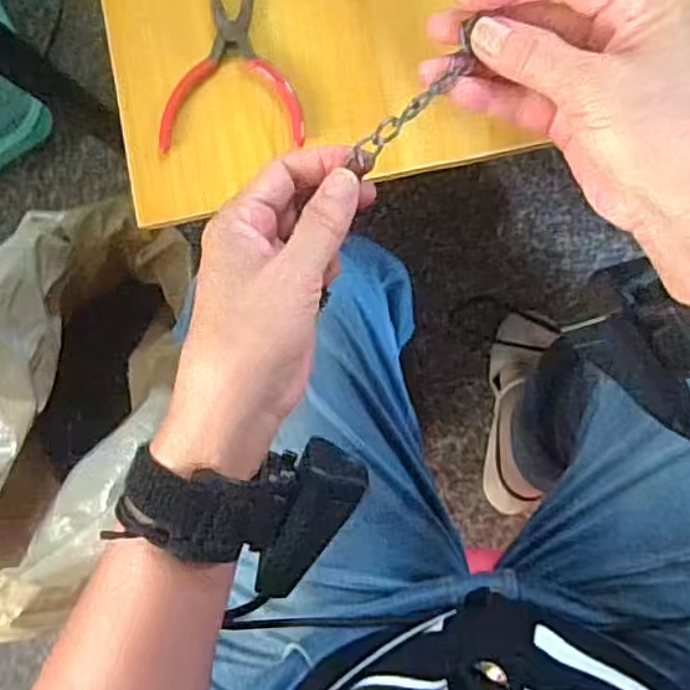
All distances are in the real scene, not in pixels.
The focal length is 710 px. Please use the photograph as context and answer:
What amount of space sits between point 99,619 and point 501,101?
0.914 ft

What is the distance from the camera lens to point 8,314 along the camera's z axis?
547mm

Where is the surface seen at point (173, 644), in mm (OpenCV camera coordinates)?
(-73, 125, 303)

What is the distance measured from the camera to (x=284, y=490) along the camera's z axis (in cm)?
31.2

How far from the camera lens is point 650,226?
0.917 ft

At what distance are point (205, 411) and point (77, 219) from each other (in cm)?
42.8

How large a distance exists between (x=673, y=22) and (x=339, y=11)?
0.690ft

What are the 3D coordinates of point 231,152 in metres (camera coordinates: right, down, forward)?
(-0.069, -0.117, 0.416)

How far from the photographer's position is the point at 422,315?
91.6 centimetres

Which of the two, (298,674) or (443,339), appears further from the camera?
(443,339)

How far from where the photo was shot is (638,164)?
0.265m

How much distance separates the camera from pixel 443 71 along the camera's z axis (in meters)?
0.306

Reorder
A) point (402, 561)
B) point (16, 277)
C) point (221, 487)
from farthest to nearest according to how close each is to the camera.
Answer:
point (16, 277) → point (402, 561) → point (221, 487)

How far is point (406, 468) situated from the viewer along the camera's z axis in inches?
19.49

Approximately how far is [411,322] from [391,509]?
0.465ft

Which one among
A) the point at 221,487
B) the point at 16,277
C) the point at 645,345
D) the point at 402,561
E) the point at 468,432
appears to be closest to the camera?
the point at 221,487

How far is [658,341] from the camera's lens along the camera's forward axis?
12.46 inches

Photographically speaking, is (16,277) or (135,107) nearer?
(135,107)

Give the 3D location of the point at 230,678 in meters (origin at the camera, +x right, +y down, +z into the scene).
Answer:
(-0.073, 0.207, 0.456)

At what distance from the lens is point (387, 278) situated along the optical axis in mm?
517

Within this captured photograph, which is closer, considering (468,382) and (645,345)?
(645,345)

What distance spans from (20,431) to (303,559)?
305mm

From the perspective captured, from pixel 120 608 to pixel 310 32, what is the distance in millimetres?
327
